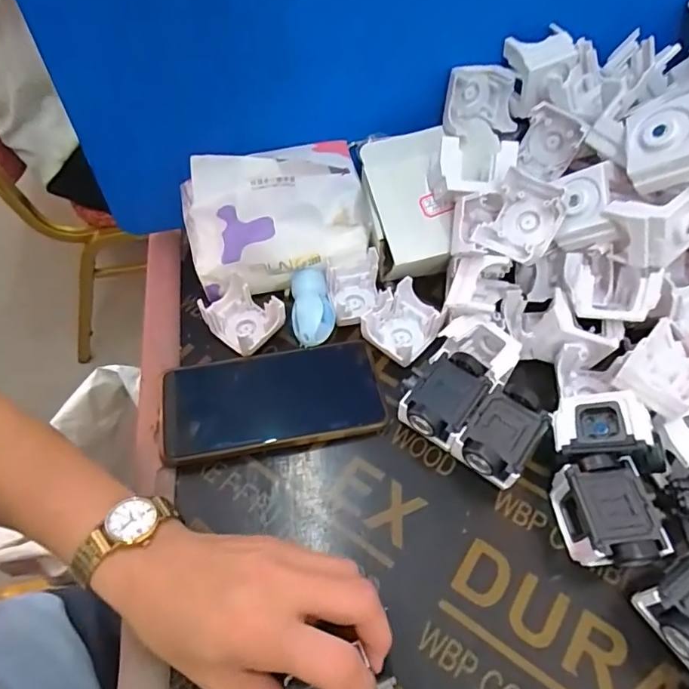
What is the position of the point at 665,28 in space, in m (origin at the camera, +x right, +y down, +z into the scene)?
(0.279, -0.276, 0.451)

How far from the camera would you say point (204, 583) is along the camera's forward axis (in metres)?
0.249

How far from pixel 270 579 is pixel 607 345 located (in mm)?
282

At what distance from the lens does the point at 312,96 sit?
1.249 feet

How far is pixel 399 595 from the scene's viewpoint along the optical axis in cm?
31.9

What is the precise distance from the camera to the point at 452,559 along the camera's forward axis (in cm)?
33.1

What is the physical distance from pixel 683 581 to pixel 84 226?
1.045 meters

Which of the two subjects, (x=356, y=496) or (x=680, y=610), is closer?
(x=680, y=610)

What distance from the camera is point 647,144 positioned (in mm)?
334

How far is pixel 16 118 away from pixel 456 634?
0.972 metres

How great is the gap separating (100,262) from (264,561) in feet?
3.037

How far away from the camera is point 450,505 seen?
1.150ft

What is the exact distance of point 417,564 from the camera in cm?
32.9

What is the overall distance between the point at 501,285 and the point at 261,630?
299 millimetres

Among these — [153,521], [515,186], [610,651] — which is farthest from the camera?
[515,186]

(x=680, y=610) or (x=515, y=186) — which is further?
(x=515, y=186)

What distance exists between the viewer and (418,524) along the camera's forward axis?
34.3cm

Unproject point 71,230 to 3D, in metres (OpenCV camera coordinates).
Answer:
(-0.534, -0.223, 0.971)

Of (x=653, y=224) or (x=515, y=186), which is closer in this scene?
(x=653, y=224)

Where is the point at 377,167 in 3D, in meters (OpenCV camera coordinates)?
(0.027, -0.145, 0.416)

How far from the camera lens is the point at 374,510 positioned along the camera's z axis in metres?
0.348

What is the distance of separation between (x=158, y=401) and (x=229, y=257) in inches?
4.89

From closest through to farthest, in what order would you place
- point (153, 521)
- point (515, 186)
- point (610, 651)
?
point (153, 521)
point (610, 651)
point (515, 186)
